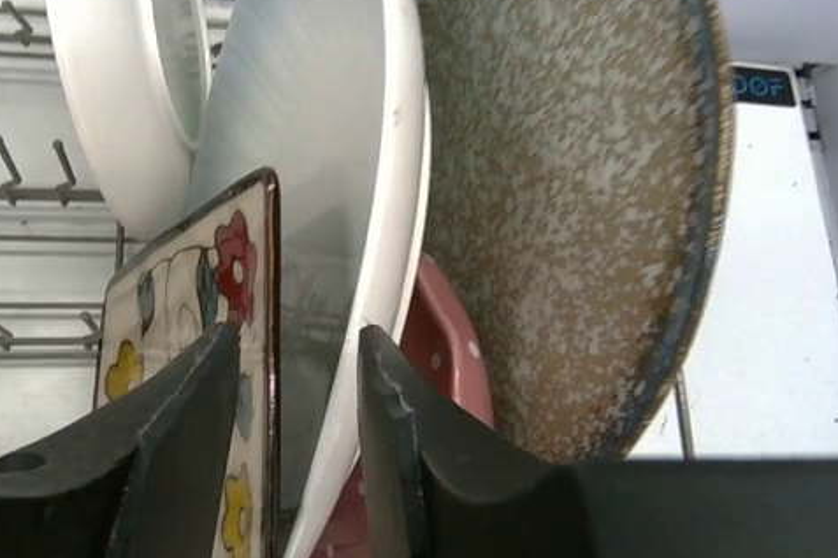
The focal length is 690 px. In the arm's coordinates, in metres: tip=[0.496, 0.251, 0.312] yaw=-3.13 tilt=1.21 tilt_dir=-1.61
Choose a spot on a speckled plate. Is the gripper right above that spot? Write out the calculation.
Speckled plate: at (577, 44)
Where the gripper would land: (278, 375)
Error right in the picture ≈ 0.100 m
Error up in the picture ≈ 0.117 m
Picture right, in the arm's axes = (cos(yaw), sin(yaw)) = (cos(-3.13), sin(-3.13)) = (-1.000, -0.012)
Picture up, in the arm's axes = (-sin(yaw), cos(yaw)) = (0.012, -1.000)
Move = error right · picture right + error up · picture up = 0.100 · (-1.000, -0.012) + 0.117 · (0.012, -1.000) = (-0.099, -0.118) m
Goal = tip + move = (0.496, 0.251) + (-0.099, -0.118) = (0.397, 0.133) m
Length of the move = √((-0.099)² + (-0.118)²) = 0.154 m
Lined up (within 0.02 m)? 0.154 ≥ 0.02, so no
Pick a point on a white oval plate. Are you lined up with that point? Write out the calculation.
White oval plate: at (123, 0)
Where the gripper would land: (278, 375)
Error right in the picture ≈ -0.061 m
Error up in the picture ≈ 0.148 m
Picture right, in the arm's axes = (cos(yaw), sin(yaw)) = (cos(-3.13), sin(-3.13)) = (-1.000, -0.012)
Picture up, in the arm's axes = (-sin(yaw), cos(yaw)) = (0.012, -1.000)
Move = error right · picture right + error up · picture up = -0.061 · (-1.000, -0.012) + 0.148 · (0.012, -1.000) = (0.063, -0.147) m
Goal = tip + move = (0.496, 0.251) + (0.063, -0.147) = (0.559, 0.104) m
Length of the move = √(0.063² + (-0.147)²) = 0.160 m
Lined up (within 0.02 m)? 0.160 ≥ 0.02, so no
